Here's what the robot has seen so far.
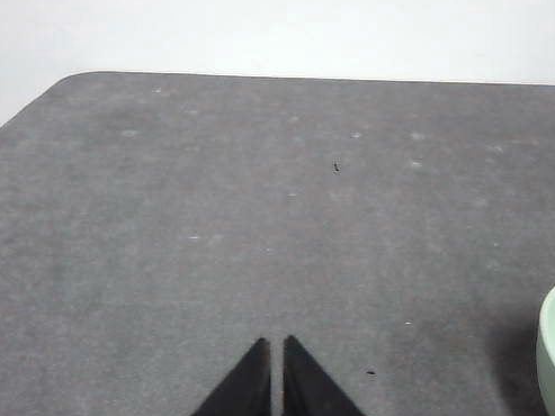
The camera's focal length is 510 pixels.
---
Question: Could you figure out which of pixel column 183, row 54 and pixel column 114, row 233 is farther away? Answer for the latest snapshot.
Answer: pixel column 183, row 54

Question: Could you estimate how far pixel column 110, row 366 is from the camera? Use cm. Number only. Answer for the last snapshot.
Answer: 26.4

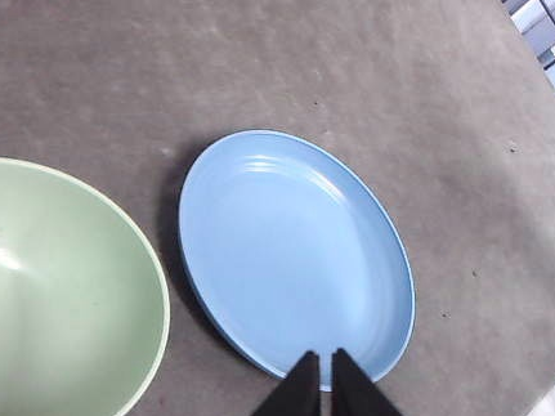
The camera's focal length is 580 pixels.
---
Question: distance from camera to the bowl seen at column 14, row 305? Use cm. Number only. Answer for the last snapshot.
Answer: 30.7

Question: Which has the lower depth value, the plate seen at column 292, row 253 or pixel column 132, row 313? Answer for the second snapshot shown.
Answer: pixel column 132, row 313

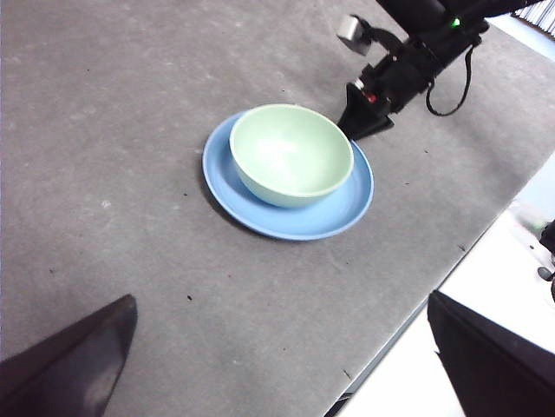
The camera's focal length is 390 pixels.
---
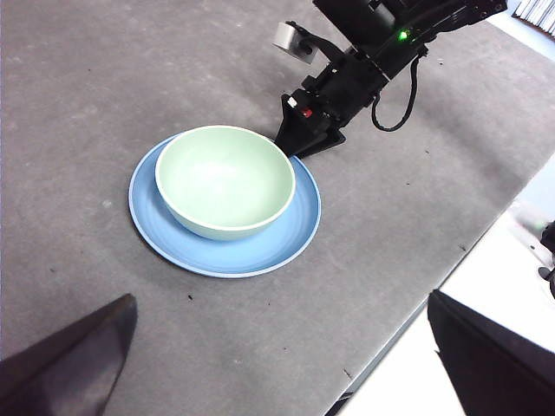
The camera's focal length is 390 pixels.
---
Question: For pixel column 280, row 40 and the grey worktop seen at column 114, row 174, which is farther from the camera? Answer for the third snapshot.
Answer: pixel column 280, row 40

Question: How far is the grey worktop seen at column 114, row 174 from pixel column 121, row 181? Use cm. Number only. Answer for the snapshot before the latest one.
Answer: 1.4

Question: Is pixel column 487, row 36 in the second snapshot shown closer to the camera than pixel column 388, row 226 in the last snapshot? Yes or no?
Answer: No

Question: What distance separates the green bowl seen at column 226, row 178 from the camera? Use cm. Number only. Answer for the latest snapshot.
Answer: 44.9

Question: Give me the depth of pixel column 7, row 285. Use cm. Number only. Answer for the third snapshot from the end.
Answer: 31.0

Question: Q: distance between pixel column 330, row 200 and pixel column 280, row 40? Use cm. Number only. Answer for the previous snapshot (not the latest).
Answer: 34.8

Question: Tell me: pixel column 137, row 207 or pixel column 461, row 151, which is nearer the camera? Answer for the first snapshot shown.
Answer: pixel column 137, row 207

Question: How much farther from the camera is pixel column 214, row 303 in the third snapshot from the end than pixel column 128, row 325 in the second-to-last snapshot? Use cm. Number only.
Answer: 24.3

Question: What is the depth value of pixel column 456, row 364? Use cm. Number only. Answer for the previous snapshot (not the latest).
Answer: 10.4

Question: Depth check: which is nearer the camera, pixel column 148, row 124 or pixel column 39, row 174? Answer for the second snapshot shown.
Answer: pixel column 39, row 174

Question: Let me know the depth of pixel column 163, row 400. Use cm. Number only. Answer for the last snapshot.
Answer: 31.2

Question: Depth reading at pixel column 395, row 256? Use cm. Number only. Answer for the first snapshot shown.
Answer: 35.7

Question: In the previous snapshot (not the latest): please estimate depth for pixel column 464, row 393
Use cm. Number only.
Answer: 10.1

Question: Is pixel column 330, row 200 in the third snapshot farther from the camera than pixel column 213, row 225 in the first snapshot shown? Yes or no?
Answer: Yes

